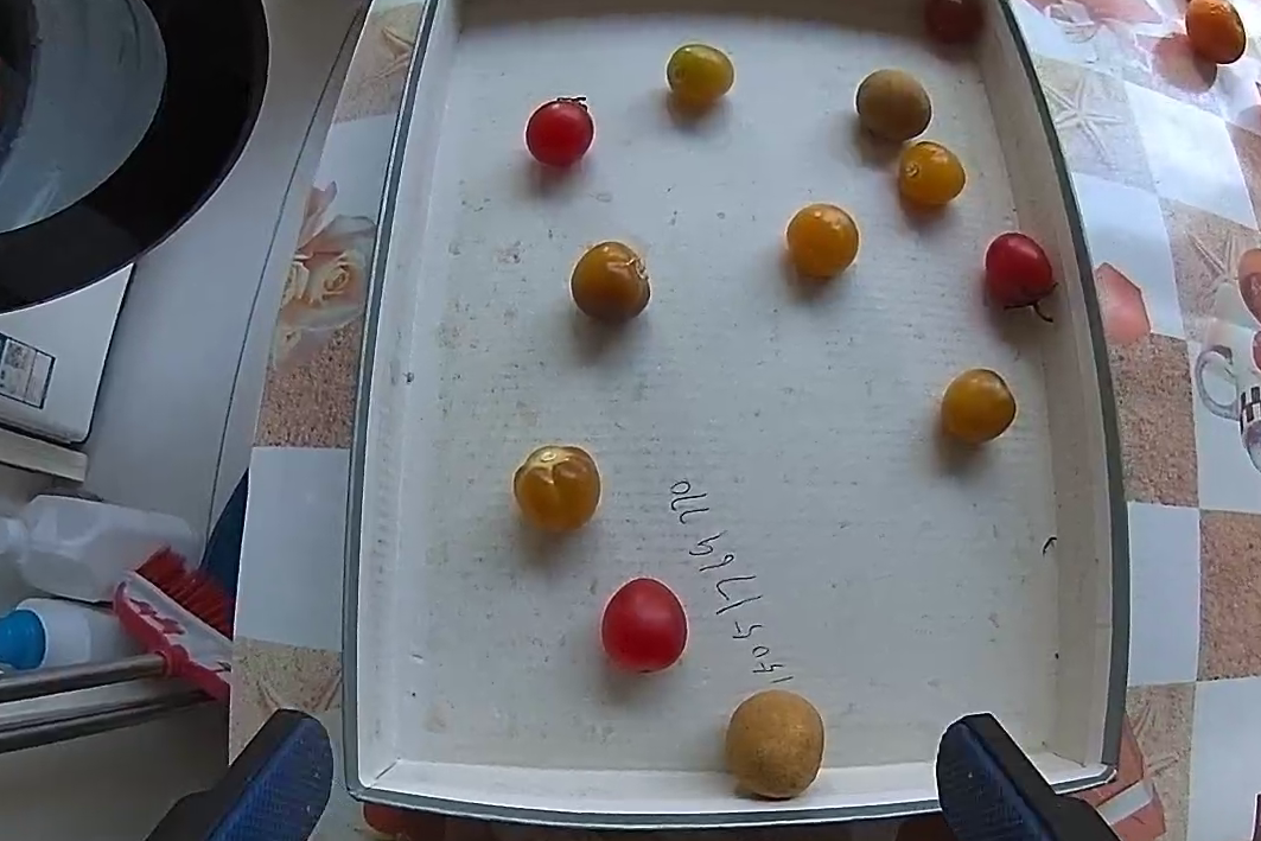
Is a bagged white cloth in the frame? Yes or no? No.
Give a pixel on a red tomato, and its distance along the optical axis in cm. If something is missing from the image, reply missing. (643,624), 18.3 cm
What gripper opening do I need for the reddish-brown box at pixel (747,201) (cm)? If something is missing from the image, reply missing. missing
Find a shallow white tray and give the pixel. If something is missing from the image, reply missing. (1064,361)
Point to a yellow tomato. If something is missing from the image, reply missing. (556,488)
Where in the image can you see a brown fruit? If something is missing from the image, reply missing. (776,743)
